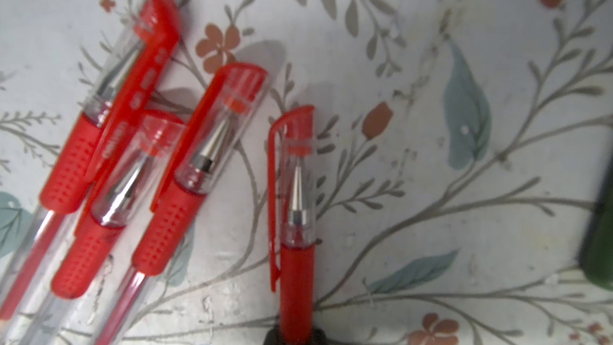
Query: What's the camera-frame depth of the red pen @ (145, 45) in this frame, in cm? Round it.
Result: 7 cm.
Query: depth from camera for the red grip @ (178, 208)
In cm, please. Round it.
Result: 8 cm.
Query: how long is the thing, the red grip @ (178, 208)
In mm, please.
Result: 28 mm.
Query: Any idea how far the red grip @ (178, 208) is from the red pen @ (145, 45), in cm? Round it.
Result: 4 cm.
